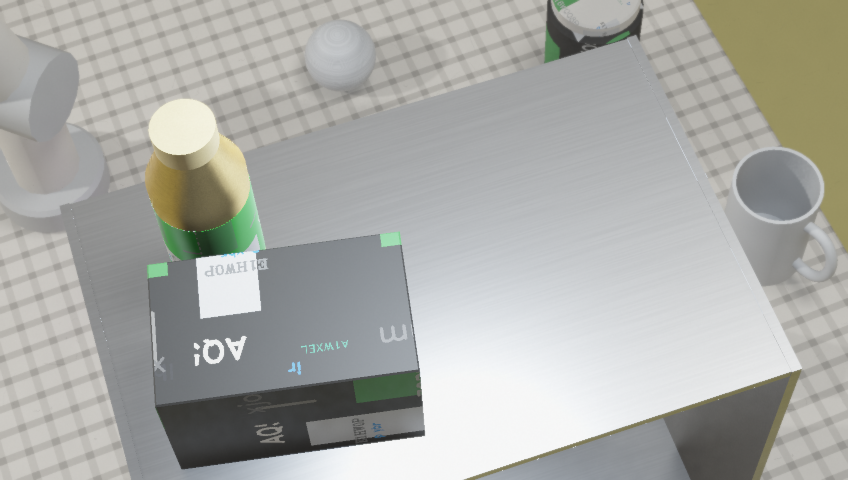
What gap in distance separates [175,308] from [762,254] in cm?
76.3

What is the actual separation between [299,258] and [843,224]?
6.143 feet

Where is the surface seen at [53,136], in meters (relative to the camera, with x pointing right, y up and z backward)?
(-0.312, 0.087, -1.401)

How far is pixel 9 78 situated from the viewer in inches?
52.22

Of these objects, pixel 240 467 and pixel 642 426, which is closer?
pixel 240 467

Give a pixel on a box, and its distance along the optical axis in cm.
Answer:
(285, 350), 74.9 cm

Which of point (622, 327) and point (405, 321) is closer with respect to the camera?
point (405, 321)

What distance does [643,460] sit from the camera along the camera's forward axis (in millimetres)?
1085

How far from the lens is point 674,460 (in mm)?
1085

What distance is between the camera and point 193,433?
2.516ft

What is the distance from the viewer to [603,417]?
808mm

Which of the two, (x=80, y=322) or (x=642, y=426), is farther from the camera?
(x=80, y=322)

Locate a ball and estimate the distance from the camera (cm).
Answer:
(340, 55), 152.1 cm

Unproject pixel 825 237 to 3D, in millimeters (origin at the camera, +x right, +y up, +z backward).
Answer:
(331, 2, -1373)

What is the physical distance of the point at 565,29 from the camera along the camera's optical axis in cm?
144.9

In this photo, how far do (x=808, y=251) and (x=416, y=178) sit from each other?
687 mm

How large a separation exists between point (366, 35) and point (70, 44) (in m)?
0.30

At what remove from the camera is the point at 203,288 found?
2.512 feet

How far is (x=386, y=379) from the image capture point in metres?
0.74
